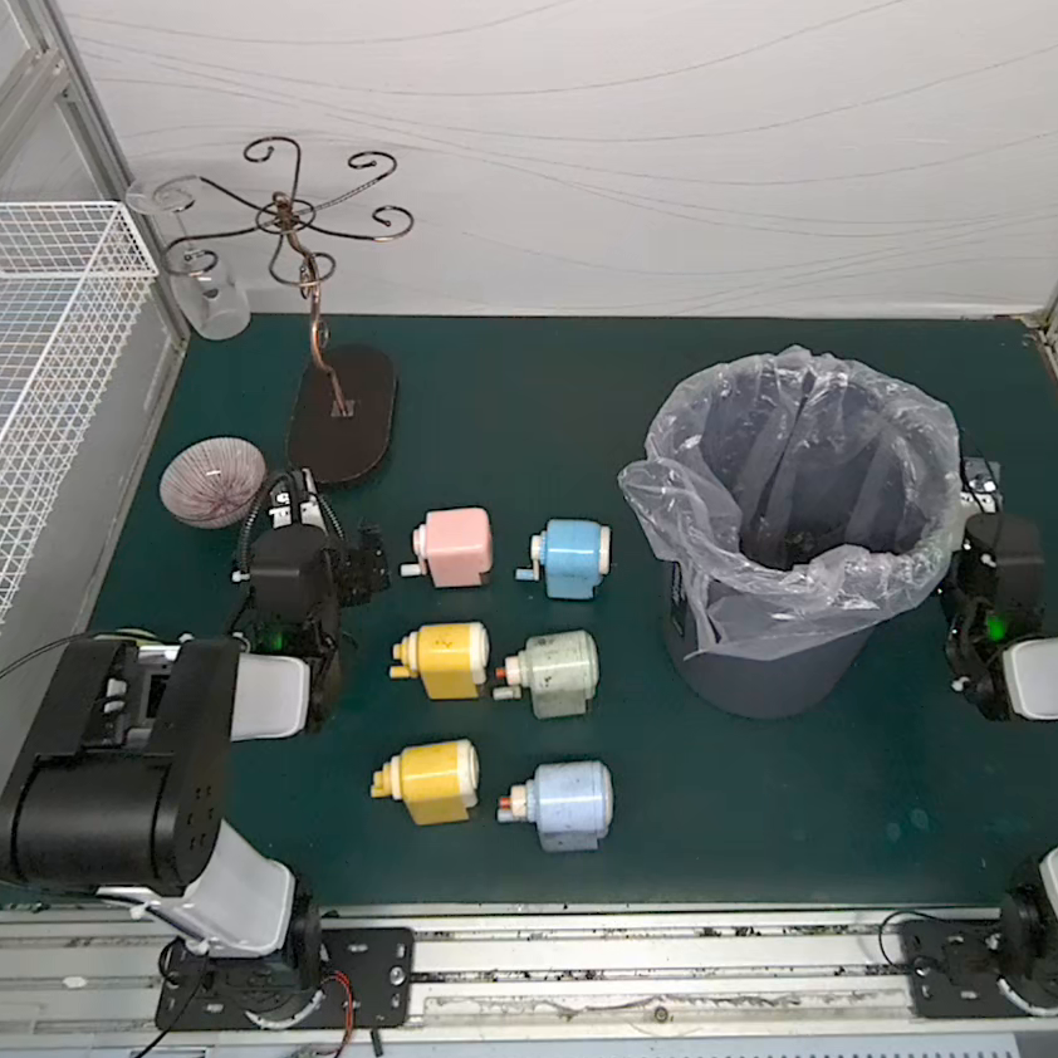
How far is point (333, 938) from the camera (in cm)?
76.3
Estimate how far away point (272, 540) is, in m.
0.760
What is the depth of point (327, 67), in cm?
99.0
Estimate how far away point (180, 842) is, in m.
0.455
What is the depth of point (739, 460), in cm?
87.0
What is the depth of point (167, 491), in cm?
100.6
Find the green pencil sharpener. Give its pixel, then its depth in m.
(559, 672), 0.834 m
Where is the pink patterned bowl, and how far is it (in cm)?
(207, 481), 105.1 cm
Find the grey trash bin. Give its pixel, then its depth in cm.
(778, 680), 89.9 cm
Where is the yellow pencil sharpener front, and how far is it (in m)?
(437, 783), 0.781 m
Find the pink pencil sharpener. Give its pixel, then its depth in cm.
(452, 547), 93.6 cm
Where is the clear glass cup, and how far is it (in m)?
(214, 300), 1.004 m
